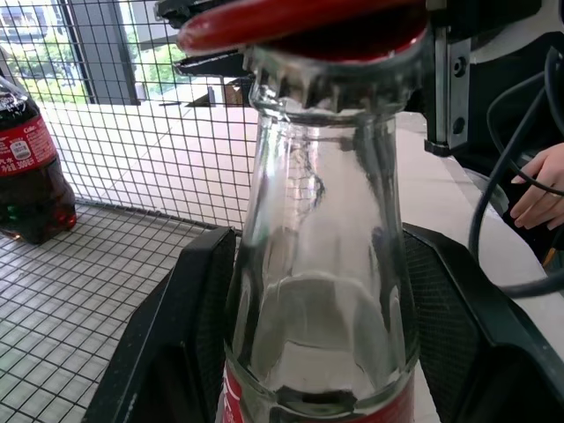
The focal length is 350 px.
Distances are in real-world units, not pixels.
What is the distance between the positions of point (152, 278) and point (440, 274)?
231 millimetres

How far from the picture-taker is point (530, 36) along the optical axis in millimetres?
125

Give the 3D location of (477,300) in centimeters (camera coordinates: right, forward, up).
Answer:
(3.5, 6.2, -1.6)

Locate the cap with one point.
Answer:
[339, 62]

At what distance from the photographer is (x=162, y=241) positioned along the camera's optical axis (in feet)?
0.963

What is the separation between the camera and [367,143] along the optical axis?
69 millimetres

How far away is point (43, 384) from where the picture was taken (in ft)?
0.623

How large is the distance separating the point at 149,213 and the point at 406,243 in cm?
28.9

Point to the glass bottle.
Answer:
(322, 265)

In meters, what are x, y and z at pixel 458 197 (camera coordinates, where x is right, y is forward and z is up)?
(0.156, 0.306, 0.013)

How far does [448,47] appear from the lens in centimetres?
11.3

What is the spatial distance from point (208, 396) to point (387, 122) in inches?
2.57

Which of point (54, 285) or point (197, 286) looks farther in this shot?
point (54, 285)

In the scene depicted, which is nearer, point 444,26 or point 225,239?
point 225,239

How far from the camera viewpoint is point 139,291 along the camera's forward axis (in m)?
0.247

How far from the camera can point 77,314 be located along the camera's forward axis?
230 mm

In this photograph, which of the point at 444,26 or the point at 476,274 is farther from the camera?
the point at 444,26

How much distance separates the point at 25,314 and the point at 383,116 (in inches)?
10.48

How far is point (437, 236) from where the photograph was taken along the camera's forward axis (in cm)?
8.0
